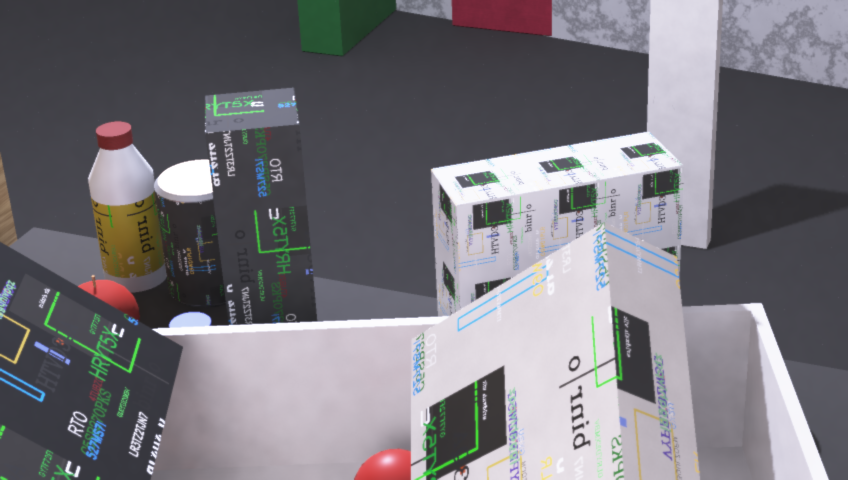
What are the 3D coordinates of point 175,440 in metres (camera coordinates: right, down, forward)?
(-0.181, 0.146, 1.135)

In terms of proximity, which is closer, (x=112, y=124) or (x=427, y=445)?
(x=427, y=445)

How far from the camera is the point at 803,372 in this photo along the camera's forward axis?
122.7 cm

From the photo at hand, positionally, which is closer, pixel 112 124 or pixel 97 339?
pixel 97 339

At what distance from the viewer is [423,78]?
3977mm

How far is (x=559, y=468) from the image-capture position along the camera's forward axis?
2.556ft

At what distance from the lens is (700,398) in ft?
3.679

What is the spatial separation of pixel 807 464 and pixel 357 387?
13.07 inches

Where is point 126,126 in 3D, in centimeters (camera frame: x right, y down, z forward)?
(-25.5, -9.7, 133.8)

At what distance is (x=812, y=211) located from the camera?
327.0cm

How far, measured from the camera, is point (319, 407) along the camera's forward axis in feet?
3.682

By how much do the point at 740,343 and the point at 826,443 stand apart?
11.6 cm

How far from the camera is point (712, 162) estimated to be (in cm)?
306.9

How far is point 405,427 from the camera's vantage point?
1132 millimetres

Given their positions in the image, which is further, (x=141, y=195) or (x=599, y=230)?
(x=141, y=195)

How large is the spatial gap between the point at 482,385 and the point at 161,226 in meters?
0.549

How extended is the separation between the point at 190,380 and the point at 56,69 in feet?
10.441

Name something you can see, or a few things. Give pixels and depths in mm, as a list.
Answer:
- box (260, 206): 1190 mm
- can (190, 234): 1313 mm
